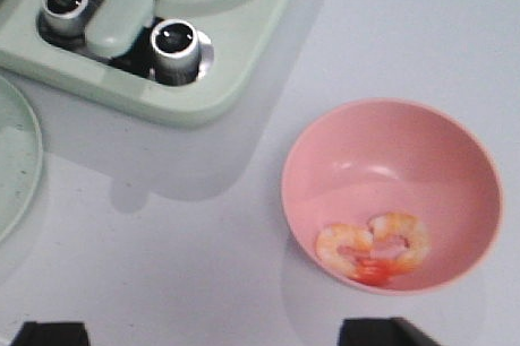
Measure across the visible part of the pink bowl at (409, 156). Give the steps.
Actual size ≈ 13.3 cm
Edges: (281, 196), (502, 196)
Size in pixels = 502 - 281 = 221 px
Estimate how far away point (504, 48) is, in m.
0.450
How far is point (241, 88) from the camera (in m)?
0.393
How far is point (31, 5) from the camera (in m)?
0.410
